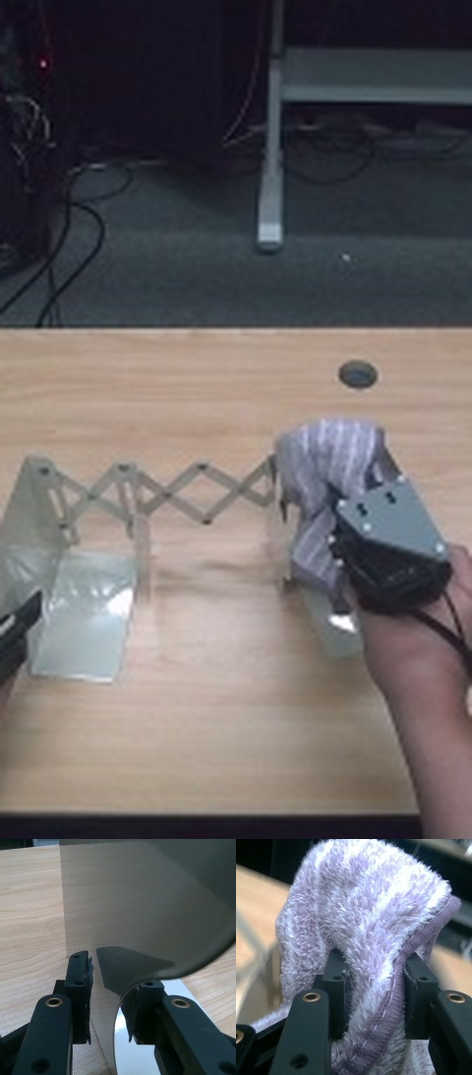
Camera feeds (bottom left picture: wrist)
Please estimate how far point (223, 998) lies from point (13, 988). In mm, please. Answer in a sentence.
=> That's roughly 171 mm.
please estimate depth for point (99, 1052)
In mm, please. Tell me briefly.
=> Roughly 129 mm from the viewpoint.
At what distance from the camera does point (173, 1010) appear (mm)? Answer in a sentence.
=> That's 74 mm.
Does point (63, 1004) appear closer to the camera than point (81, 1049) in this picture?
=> yes
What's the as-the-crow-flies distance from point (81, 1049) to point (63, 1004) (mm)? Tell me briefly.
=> About 76 mm, straight-line.
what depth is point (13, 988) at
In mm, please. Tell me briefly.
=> About 164 mm from the camera.
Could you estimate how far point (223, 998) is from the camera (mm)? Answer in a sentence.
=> That's 187 mm.
